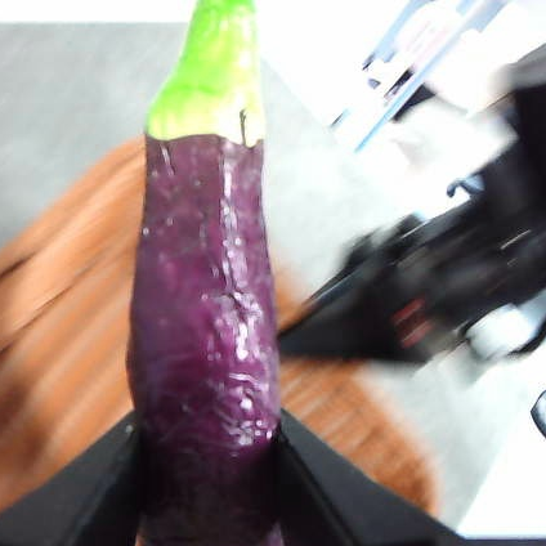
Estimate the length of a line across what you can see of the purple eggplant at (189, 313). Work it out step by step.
Physical size ≈ 2.8 cm
Edges: (130, 318), (273, 307)
Apparent size = √((273 − 130)² + (318 − 307)²) = 143 px
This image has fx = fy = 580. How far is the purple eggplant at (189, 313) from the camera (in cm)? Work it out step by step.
Depth = focal length × physical size / apparent size = 580 × 2.8 / 143 = 11.4 cm
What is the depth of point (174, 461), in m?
0.111
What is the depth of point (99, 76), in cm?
76.7
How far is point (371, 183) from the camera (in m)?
0.949
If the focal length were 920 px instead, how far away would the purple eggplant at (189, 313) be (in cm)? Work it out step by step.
Depth = focal length × physical size / apparent size = 920 × 2.8 / 143 = 18.0 cm
